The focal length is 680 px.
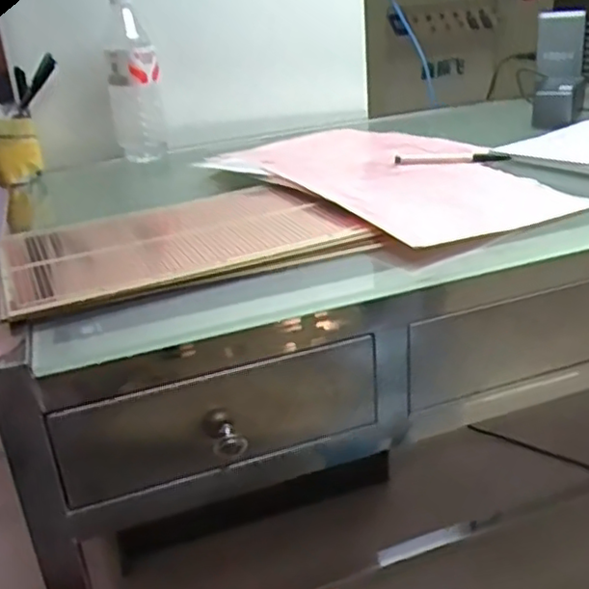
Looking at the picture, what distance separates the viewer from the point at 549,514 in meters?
1.043

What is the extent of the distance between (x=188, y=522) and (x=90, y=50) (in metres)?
0.824

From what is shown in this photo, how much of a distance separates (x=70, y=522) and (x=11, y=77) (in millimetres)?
577

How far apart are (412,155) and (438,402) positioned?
336mm

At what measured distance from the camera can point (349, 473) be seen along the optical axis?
1330 mm

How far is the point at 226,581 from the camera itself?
3.665 feet

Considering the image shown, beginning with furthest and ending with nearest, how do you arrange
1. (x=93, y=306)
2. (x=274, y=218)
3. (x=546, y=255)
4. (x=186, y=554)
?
1. (x=186, y=554)
2. (x=274, y=218)
3. (x=546, y=255)
4. (x=93, y=306)

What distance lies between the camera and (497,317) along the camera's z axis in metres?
0.578

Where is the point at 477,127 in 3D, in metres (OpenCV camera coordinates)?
(0.280, -0.255, 1.041)

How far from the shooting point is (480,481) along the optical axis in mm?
1273

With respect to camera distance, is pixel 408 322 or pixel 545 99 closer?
pixel 408 322

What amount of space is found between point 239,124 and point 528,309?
0.595 meters

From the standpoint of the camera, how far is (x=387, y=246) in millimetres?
581

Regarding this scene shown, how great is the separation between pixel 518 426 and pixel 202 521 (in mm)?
752

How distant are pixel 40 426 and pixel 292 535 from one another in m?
0.894

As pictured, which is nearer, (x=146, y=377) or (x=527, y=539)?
(x=146, y=377)

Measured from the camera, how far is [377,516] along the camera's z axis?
126.6 cm

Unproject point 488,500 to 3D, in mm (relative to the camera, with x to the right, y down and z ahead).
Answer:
(357, 380, 1267)

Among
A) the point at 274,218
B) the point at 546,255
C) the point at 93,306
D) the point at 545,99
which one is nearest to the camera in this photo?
the point at 93,306

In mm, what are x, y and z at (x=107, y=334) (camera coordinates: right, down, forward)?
(-135, 28, 494)

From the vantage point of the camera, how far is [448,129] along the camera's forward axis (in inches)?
42.10

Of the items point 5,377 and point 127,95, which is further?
point 127,95

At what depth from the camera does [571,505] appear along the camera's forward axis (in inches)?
41.29
